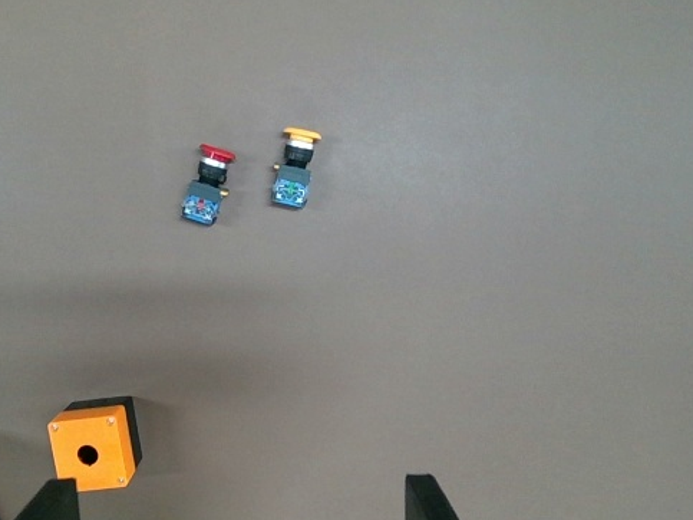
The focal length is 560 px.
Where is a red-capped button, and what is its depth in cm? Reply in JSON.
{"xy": [210, 151], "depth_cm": 55.9}
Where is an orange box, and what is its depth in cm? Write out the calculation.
Pixel: (95, 443)
Edge pixels: (88, 401), (103, 489)
Span in the image = √((103 - 88)² + (489 - 401)²) = 89 px
Physical span ≈ 9.5 cm
Depth = focal length · physical span / span in the image = 560 · 9.5 / 89 = 59.8 cm
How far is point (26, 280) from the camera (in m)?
0.61
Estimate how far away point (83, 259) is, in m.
0.60
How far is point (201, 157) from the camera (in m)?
0.58
